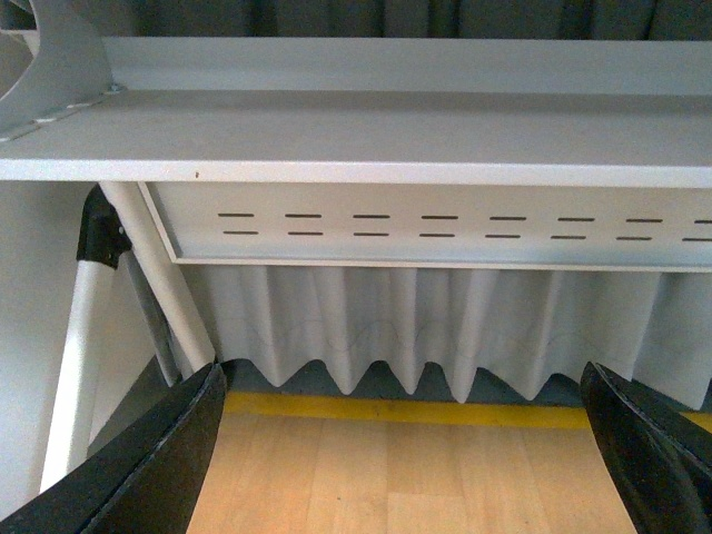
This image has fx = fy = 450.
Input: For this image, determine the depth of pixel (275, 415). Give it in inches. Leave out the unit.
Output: 31.4
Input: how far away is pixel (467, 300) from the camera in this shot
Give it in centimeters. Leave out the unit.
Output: 68.3
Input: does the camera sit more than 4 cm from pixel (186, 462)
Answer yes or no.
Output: yes
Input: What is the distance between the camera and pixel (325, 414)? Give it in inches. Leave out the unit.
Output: 31.5
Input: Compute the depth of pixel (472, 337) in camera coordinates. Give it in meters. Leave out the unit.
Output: 0.719
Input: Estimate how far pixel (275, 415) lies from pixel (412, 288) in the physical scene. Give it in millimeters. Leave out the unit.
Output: 346
